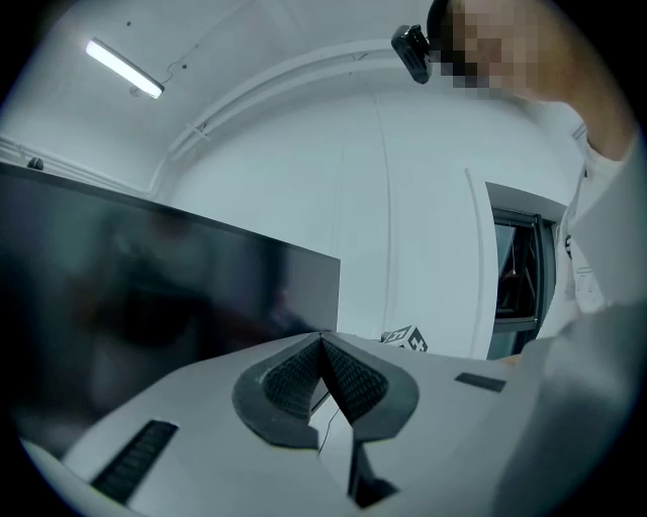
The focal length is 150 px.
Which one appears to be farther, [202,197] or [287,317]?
[202,197]

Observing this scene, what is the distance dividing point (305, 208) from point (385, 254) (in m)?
0.60

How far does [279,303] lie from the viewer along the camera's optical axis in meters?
0.19

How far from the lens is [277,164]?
1174 mm

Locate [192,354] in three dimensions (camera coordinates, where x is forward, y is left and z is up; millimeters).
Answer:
(95, 110, -83)

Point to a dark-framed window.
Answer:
(514, 278)

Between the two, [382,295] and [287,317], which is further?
[382,295]

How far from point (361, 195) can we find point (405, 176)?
0.31 meters

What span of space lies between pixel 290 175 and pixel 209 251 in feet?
3.92

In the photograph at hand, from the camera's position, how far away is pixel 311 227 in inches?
38.63

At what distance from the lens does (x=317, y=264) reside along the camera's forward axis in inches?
11.00

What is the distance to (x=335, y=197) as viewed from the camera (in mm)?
948

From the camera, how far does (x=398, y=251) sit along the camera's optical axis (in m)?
0.78

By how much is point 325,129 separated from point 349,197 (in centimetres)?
73.1

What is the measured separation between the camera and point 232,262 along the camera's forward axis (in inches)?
5.42

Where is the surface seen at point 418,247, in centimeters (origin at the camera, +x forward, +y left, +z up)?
(74.0, -52.2, 6.1)

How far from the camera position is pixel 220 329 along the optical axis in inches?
4.81

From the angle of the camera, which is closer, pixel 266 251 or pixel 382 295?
pixel 266 251
